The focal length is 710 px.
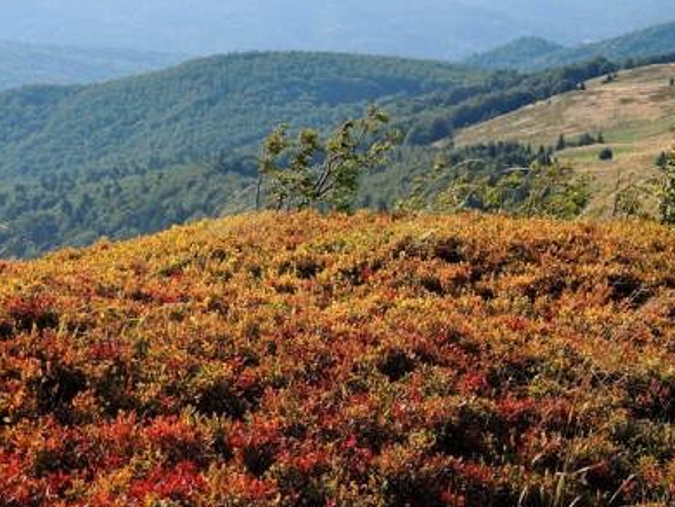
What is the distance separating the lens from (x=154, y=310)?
724 cm

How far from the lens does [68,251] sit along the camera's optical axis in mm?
10704

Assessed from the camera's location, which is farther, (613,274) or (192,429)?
(613,274)

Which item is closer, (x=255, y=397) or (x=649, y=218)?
(x=255, y=397)

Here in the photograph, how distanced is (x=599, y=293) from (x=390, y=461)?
478cm

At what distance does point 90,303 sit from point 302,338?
225 cm

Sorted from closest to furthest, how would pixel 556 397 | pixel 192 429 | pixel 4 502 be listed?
pixel 4 502
pixel 192 429
pixel 556 397

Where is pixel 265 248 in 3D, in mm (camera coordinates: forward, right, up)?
(10163, -1035, 77)

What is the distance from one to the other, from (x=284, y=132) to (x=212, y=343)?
646 inches

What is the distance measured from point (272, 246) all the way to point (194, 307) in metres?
2.82

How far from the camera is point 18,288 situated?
7.50m

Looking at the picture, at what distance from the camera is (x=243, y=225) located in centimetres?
1158

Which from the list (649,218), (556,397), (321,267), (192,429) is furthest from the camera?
(649,218)

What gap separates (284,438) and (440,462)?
3.81 feet

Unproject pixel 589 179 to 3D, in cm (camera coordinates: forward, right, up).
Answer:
(2302, 804, 240)

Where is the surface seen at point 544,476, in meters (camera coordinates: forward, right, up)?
(5.58, 1.56, -1.68)

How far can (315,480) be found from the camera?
16.4ft

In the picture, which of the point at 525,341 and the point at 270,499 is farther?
the point at 525,341

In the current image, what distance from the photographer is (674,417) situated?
21.9 feet

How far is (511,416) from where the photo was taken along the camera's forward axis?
6.25m

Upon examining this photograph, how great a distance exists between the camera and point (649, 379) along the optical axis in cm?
692

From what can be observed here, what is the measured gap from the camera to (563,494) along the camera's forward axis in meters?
5.50

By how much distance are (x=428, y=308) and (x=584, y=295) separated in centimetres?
219
